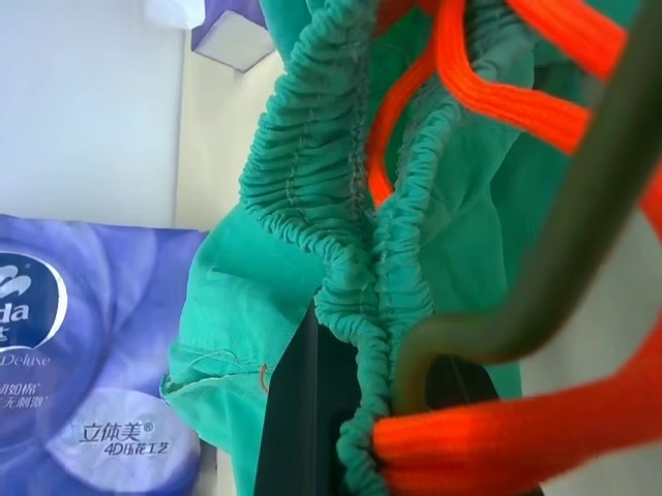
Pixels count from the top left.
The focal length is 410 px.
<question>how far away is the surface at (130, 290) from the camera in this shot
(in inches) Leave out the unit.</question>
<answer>14.4</answer>
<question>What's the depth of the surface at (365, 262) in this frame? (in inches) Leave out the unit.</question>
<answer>2.7</answer>
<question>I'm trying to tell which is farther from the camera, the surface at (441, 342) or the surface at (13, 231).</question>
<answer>surface at (13, 231)</answer>
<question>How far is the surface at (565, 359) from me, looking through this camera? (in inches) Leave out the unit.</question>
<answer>5.6</answer>
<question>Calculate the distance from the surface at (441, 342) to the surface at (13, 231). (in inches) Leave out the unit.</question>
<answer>16.7</answer>
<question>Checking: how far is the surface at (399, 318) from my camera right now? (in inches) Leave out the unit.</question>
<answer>2.6</answer>
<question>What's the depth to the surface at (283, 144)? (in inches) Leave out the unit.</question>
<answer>3.1</answer>
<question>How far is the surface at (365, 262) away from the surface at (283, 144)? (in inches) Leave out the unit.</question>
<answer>1.2</answer>
